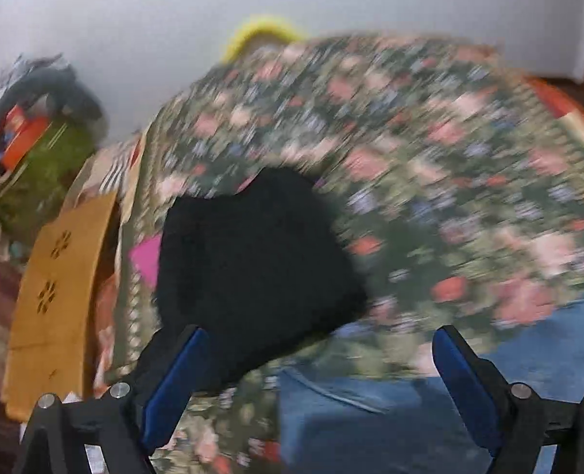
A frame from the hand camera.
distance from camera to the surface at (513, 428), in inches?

1.8 in.

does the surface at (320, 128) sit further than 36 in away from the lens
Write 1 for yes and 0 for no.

0

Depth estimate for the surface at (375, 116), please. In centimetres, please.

44.4 cm.

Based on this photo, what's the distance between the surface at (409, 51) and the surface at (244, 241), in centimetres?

47.2 cm.

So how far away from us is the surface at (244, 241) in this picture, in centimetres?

31.4 cm.

